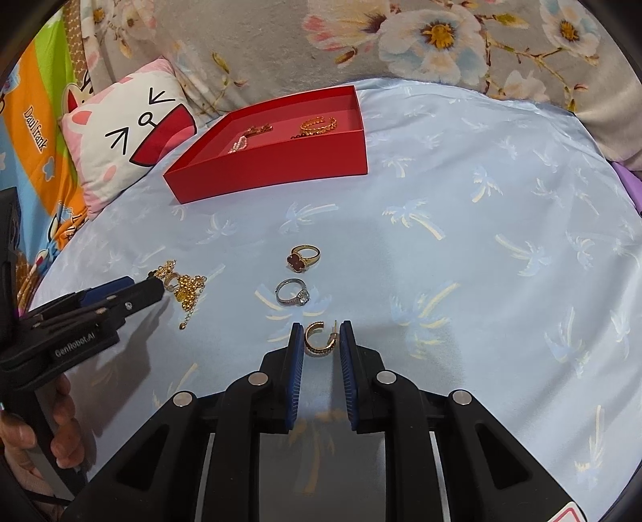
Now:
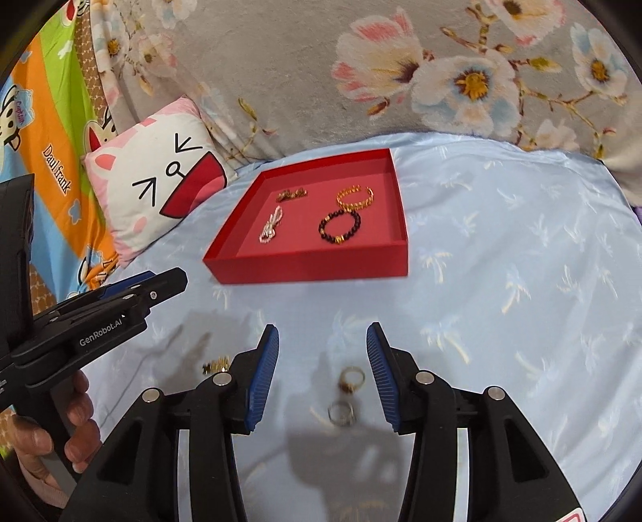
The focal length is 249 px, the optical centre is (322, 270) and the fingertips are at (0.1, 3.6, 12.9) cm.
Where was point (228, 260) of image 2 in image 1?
[188, 171]
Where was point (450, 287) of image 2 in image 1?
[413, 179]
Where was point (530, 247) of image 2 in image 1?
[498, 156]
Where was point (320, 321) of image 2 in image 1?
[274, 213]
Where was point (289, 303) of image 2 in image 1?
[244, 203]
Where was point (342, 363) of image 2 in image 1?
[294, 243]
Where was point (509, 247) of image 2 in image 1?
[475, 154]
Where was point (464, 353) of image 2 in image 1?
[435, 231]
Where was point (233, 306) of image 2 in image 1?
[189, 216]
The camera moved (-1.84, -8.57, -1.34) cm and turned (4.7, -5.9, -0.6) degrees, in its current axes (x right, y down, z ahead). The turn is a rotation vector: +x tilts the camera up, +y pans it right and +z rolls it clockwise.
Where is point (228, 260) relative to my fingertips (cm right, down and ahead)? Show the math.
Same point in image 1: (188, 171)
Lens distortion: too large to triangulate
Depth ≈ 27.6 cm
Right of the camera ≈ -11.0 cm
Down from the camera ≈ -1.1 cm
Offset = (right, down, depth) - fingertips = (-11.0, -1.1, 27.6) - (0.1, 3.6, 12.9) = (-11.1, -4.7, 14.7) cm
Would closing now pinch that exact spot? no
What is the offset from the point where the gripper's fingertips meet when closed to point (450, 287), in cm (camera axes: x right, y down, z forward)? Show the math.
Same point in image 1: (413, 179)
Lens distortion: too large to triangulate
Depth ≈ 22.9 cm
Right of the camera ≈ 13.0 cm
Down from the camera ≈ 1.7 cm
Offset = (right, down, depth) - fingertips = (13.0, 1.7, 22.9) - (0.1, 3.6, 12.9) = (12.9, -1.9, 10.0) cm
Would closing now pinch that exact spot? no
